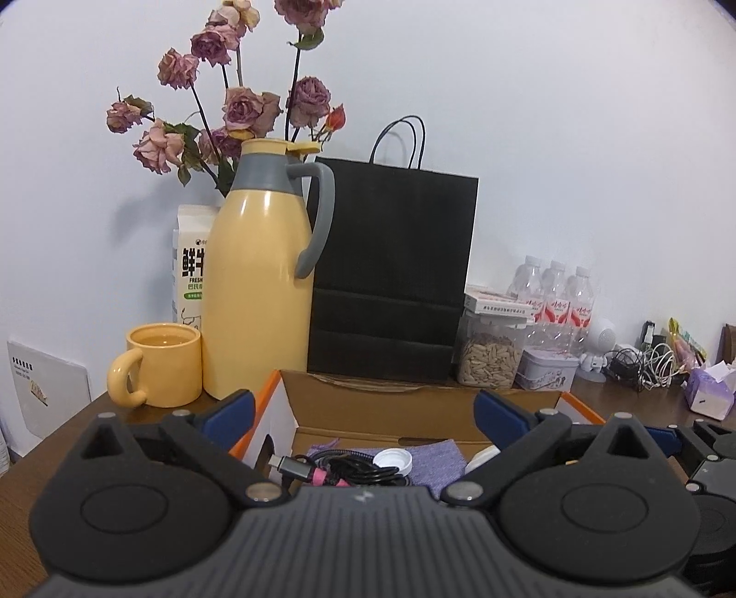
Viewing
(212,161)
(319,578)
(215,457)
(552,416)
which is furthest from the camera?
(212,161)

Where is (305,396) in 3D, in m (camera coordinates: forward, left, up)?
(0.335, 0.060, -0.090)

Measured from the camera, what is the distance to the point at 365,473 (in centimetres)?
19.1

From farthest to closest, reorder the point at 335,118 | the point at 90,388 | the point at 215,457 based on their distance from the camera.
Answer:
the point at 90,388 > the point at 335,118 > the point at 215,457

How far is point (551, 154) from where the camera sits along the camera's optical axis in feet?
1.879

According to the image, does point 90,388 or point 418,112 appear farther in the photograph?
point 90,388

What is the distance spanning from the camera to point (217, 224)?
14.09 inches

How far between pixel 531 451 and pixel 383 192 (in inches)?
18.32

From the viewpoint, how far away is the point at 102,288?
0.604 m

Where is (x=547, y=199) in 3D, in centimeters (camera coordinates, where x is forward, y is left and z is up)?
(59.1, -36.2, 21.4)

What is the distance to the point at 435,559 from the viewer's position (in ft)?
0.136

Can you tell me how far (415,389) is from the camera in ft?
1.111

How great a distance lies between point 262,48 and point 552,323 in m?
0.784

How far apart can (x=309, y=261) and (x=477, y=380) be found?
0.334 m

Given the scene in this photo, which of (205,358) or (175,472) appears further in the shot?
(205,358)

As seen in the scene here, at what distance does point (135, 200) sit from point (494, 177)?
2.363 feet

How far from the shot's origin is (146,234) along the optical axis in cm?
58.7

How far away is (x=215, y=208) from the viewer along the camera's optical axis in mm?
458

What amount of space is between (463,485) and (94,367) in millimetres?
900

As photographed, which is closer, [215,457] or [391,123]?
[215,457]

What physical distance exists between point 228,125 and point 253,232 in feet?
0.511

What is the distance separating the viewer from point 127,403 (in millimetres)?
292

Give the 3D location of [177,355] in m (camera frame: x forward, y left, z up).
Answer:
(0.336, 0.207, -0.053)
